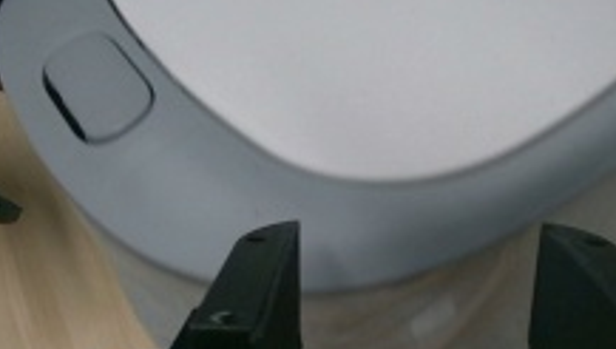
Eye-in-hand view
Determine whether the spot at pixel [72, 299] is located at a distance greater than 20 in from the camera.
No.
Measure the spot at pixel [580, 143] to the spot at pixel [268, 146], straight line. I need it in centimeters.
7.0 cm.
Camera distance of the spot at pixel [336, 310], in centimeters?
12.8 cm.
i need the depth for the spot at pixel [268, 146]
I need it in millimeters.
140 mm.
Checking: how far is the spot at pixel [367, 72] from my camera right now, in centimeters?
15.3 cm.
